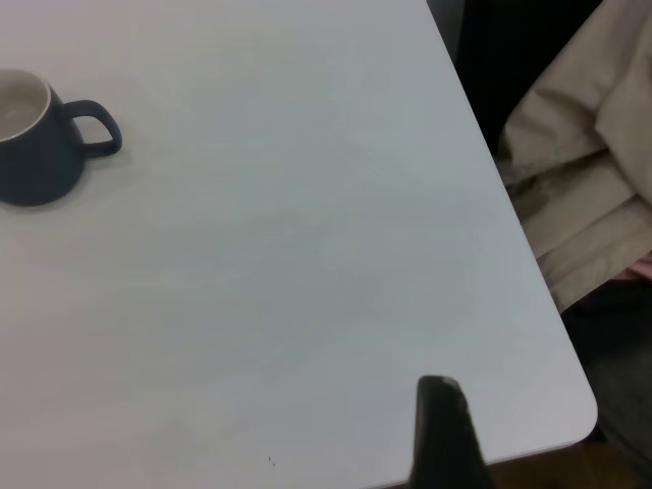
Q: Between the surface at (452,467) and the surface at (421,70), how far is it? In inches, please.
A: 23.4
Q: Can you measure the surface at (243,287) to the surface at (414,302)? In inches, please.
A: 5.6
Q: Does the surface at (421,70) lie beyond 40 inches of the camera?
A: nope
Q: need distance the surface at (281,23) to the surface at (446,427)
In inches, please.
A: 24.6
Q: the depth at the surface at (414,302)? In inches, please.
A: 20.2
